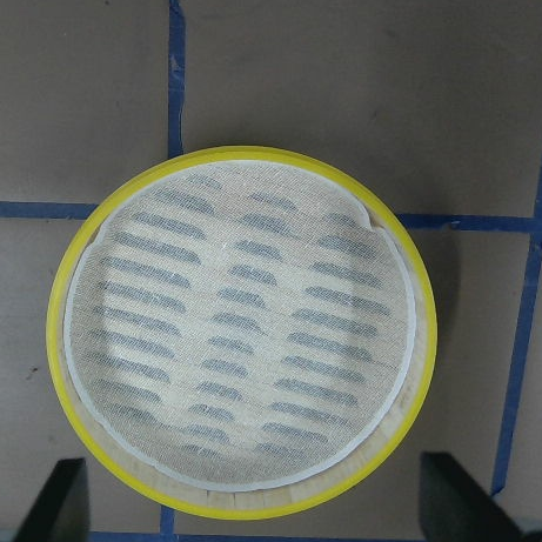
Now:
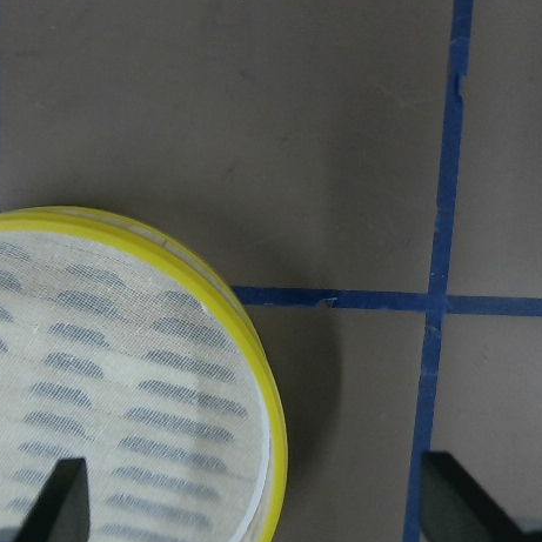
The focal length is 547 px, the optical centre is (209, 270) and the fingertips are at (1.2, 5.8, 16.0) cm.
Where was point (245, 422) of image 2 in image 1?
[390, 319]
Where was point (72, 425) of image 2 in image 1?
[251, 322]
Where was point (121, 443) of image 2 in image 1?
[289, 337]
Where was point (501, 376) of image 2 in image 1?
out of view
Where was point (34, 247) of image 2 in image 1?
[228, 178]
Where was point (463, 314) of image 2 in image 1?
out of view
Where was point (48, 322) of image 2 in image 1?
[235, 240]
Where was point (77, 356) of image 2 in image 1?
[256, 267]
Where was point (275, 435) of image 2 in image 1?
[426, 322]
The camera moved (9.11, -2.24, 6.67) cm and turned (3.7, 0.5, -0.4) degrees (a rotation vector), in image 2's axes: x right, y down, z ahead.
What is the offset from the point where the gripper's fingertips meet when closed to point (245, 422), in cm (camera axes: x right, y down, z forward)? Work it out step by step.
Match in image 1: (390, 319)
Lens distortion: small
Corrected for the turn = (390, 319) rotated by (-3.7, -0.5, 0.4) degrees = (386, 356)
Disparity in x = 386 - 245 = 141 px
Pixels from centre = 386 - 209 = 177 px
Depth = (focal length * move right - pixels from centre * move ahead) / disparity = (547 * 9.11 - 177 * 6.67) / 141 = (4983.17 - 1180.59) / 141 = 3802.58 / 141 = 27.0 cm
Right of the camera = (x - centre x) * depth / focal length = (245 - 209) * 27.0 / 547 = 1.8 cm
Down from the camera = (y - centre y) * depth / focal length = (422 - 270) * 27.0 / 547 = 7.5 cm
Offset = (right, down, depth) - fingertips = (1.8, 7.5, 27.0) - (1.2, 5.8, 16.0) = (0.6, 1.7, 11.0) cm
If I closed now, would that point be between the fingertips? no
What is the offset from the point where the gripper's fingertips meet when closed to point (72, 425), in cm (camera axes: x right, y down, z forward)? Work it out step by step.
Match in image 1: (251, 322)
Lens distortion: small
Corrected for the turn = (251, 322) rotated by (-3.7, -0.5, 0.4) degrees = (246, 358)
Disparity in x = 246 - 72 = 174 px
Pixels from centre = 246 - 209 = 37 px
Depth = (focal length * move right - pixels from centre * move ahead) / disparity = (547 * 9.11 - 37 * 6.67) / 174 = (4983.17 - 246.79) / 174 = 4736.38 / 174 = 27.2 cm
Right of the camera = (x - centre x) * depth / focal length = (72 - 209) * 27.2 / 547 = -6.8 cm
Down from the camera = (y - centre y) * depth / focal length = (425 - 270) * 27.2 / 547 = 7.7 cm
Offset = (right, down, depth) - fingertips = (-6.8, 7.7, 27.2) - (1.2, 5.8, 16.0) = (-8.0, 1.9, 11.2) cm
If I closed now, would that point be between the fingertips? no
